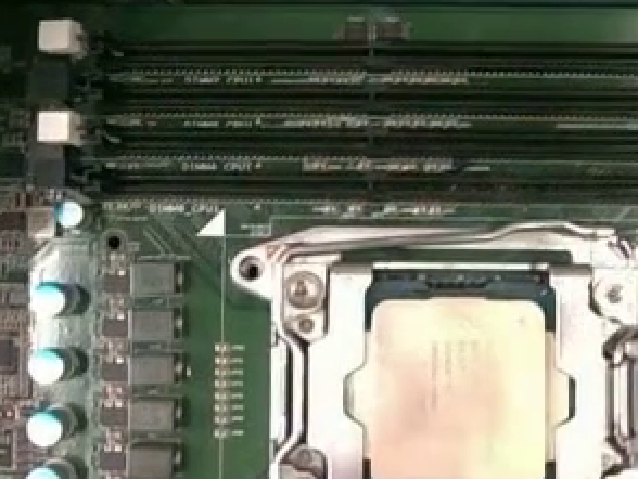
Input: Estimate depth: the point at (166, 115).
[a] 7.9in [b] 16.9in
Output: [a]
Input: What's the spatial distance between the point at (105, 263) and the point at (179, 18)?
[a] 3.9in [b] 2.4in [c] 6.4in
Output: [b]
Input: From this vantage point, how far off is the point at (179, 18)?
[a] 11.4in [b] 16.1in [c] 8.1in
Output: [c]
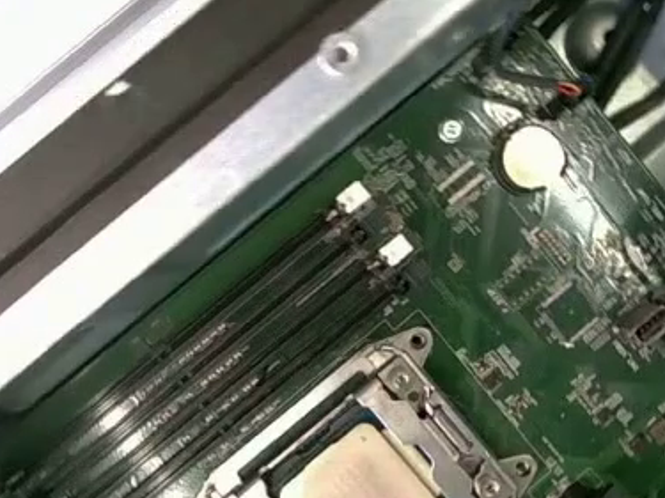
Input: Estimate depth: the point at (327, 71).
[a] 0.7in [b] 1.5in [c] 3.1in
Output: [c]
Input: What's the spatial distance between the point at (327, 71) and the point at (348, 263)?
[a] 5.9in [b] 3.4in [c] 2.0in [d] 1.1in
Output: [a]
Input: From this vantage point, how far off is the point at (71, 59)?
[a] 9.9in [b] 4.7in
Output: [a]
